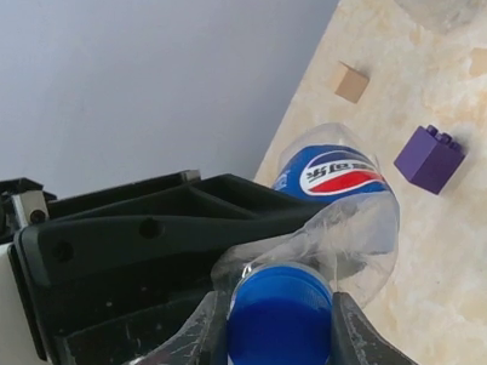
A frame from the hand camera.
If an outpainting tool extended the scene outward past the purple cube @ (431,155), away from the bottle @ (281,273), which border would grow, left or right?
Right.

If a torch held at the camera lights two identical objects, which ends up lit more weakly, the purple cube @ (431,155) or the bottle @ (281,273)?
The purple cube.

From the viewpoint of someone standing in front of the camera but facing away from the lens, on which side, right or left, does the bottle @ (281,273) sit relative to the purple cube @ (431,155)?
Left.

If a grayscale depth render shows close things white and distant things black, which would be whiter, the purple cube @ (431,155) or the bottle @ (281,273)?
The bottle.

